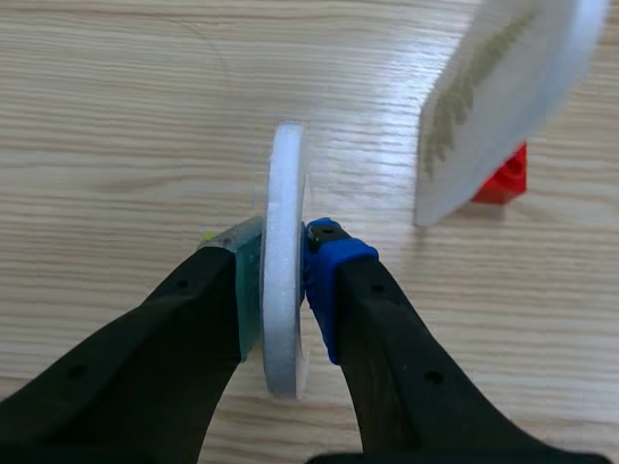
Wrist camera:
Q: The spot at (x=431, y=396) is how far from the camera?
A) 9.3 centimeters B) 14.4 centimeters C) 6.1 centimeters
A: C
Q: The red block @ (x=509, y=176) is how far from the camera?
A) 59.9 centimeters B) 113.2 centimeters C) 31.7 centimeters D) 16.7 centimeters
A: D
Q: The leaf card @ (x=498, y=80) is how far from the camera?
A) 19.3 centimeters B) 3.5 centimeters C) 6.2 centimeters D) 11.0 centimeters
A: D
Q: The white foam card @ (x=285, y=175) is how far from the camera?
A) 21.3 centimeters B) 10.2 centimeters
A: B
